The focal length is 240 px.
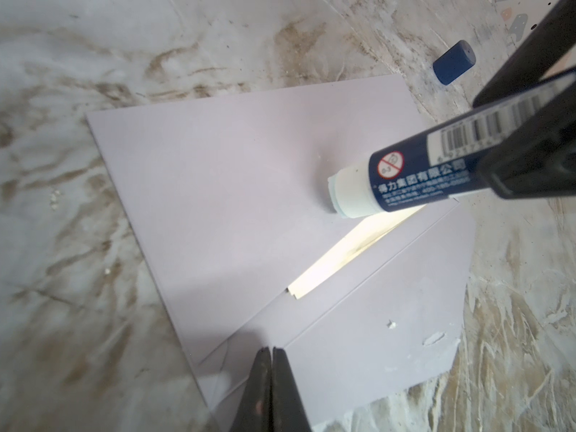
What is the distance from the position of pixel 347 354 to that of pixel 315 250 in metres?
0.050

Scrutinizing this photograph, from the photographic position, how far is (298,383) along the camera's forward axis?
101 mm

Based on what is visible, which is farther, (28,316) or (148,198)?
(148,198)

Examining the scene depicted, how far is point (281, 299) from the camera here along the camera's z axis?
0.352ft

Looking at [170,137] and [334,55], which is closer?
[170,137]

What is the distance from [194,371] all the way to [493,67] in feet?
1.548

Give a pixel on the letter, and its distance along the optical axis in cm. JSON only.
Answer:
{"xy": [336, 262], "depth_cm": 12.8}

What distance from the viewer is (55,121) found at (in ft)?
0.268

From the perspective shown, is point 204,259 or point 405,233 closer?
point 204,259

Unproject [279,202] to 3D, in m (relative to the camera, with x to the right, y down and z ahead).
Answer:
(-0.005, -0.006, 0.120)

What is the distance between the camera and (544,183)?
68mm

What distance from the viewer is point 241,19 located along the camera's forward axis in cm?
14.0

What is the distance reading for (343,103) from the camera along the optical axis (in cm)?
16.7

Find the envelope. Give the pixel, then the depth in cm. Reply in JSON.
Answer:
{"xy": [231, 187], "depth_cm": 10.9}

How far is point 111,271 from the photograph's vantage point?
78 mm

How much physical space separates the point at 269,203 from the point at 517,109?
0.087 metres

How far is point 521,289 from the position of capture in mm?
228

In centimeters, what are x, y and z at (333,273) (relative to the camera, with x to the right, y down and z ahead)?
(2.3, 2.8, 12.6)

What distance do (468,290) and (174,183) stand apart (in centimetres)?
21.0
